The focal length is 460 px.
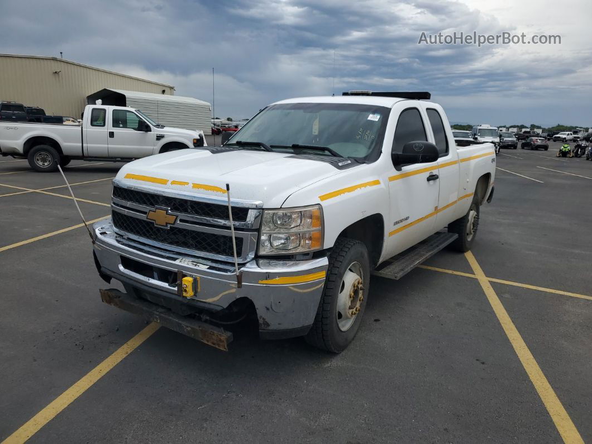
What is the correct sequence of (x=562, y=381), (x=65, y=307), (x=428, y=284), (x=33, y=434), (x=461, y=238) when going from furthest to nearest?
(x=461, y=238) > (x=428, y=284) > (x=65, y=307) > (x=562, y=381) > (x=33, y=434)

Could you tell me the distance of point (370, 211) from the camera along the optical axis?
359 centimetres

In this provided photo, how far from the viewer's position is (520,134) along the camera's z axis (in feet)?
249

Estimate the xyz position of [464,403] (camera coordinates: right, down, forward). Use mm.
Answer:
(1106, 1188, 3020)

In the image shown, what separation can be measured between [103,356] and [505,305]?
12.6 feet

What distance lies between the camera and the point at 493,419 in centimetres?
287

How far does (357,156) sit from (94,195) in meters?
8.18

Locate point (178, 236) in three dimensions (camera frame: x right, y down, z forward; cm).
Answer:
(-81, 10, 317)

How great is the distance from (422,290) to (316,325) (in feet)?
7.19

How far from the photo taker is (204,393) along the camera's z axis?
9.97ft

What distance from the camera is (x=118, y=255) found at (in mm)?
3426

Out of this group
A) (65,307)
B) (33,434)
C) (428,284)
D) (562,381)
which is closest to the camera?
(33,434)

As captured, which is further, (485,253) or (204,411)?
(485,253)

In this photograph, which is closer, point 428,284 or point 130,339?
point 130,339

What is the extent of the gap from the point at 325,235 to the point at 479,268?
3667 mm

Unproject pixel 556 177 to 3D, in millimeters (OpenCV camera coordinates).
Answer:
(10902, -1870, 19296)

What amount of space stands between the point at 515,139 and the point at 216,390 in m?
51.8

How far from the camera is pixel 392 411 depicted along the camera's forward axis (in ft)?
9.50

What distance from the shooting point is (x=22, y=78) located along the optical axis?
37250mm

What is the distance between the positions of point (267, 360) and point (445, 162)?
3.07 m

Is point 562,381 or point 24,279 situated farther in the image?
point 24,279

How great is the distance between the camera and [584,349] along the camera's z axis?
12.6ft

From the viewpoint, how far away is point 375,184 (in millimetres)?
3703
